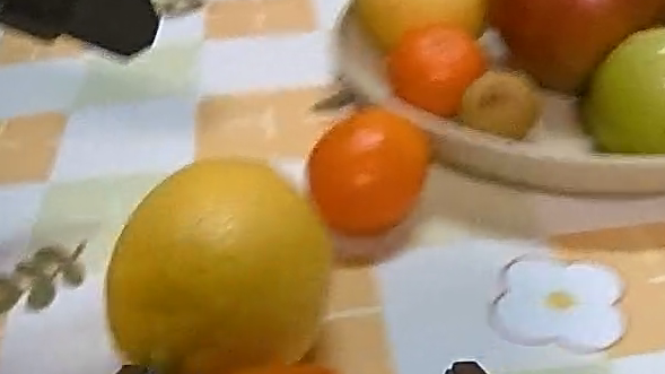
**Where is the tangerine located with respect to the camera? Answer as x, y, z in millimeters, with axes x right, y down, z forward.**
20, -3, 245

